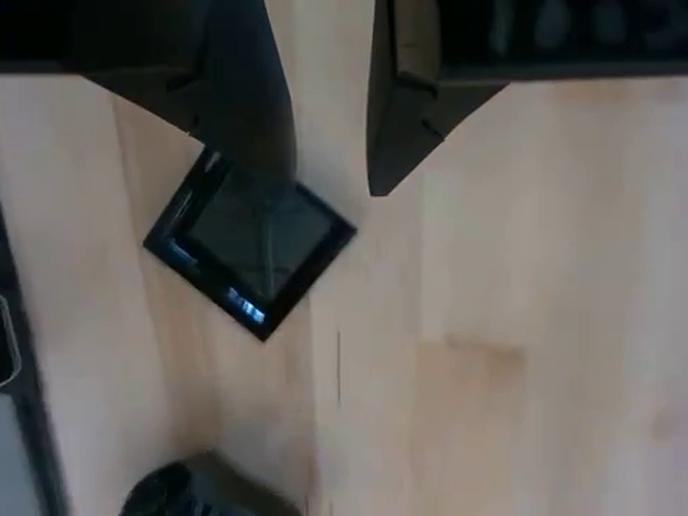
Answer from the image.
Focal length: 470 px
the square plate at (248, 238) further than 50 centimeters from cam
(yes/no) No
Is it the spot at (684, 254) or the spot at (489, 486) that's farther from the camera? spot at (489, 486)
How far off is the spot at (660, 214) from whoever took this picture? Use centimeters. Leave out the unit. 15.6
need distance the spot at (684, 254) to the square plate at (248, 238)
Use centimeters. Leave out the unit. 16.1
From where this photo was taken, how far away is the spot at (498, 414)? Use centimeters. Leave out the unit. 19.0
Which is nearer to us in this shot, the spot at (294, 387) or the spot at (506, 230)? spot at (506, 230)
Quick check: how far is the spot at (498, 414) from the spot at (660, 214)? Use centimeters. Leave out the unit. 9.9
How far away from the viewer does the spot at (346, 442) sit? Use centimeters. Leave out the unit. 20.9
